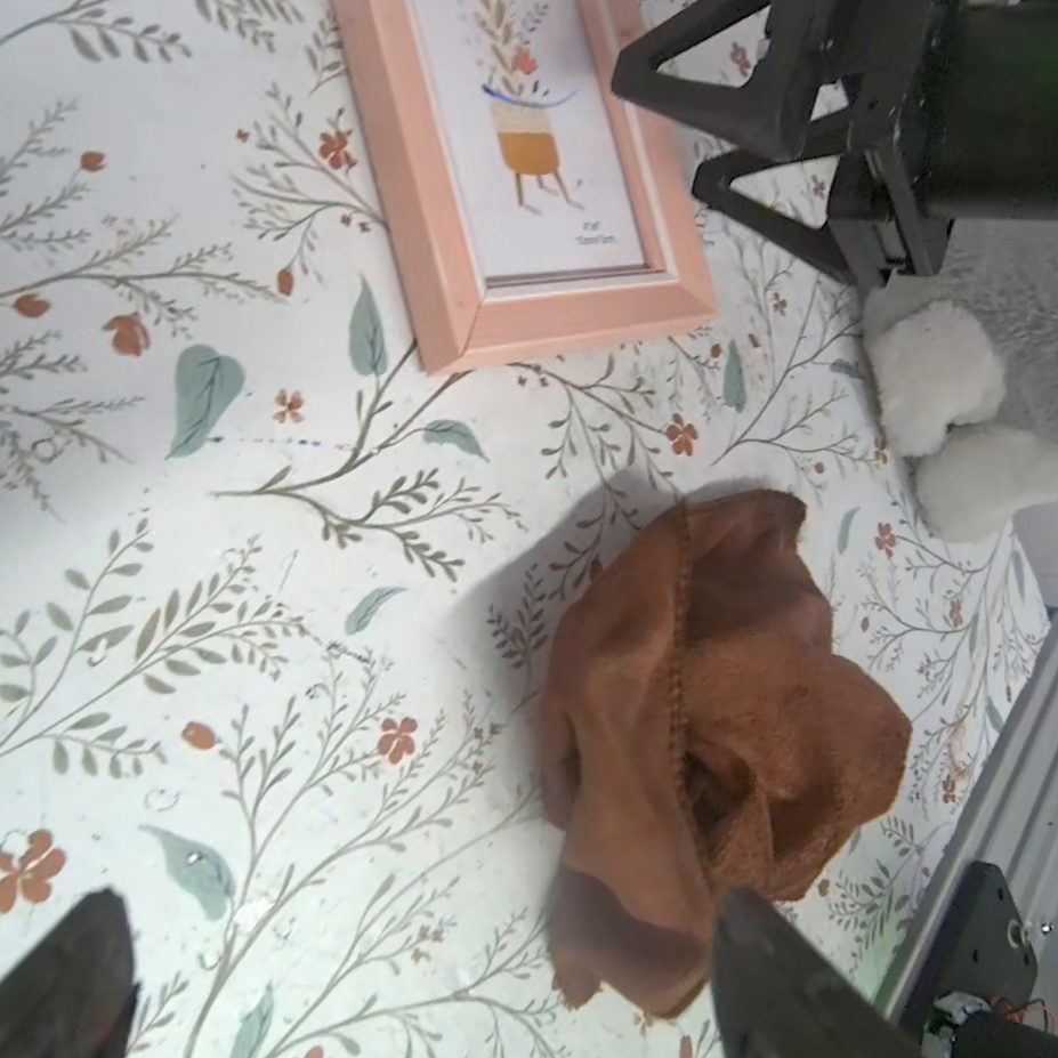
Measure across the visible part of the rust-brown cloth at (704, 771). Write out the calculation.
Real span ≈ 12.1 cm
Edges: (559, 626), (813, 880)
Span in pixels = sqrt((813 - 559)^2 + (880 - 626)^2) = 359 px
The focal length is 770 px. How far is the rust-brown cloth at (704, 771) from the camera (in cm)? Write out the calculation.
Depth = focal length * real span / span in pixels = 770 * 12.1 / 359 = 26.0 cm
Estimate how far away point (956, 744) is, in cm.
42.7
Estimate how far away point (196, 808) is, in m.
0.199
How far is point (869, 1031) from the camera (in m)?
0.069
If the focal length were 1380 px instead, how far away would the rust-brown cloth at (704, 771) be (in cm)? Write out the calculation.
Depth = focal length * real span / span in pixels = 1380 * 12.1 / 359 = 46.5 cm
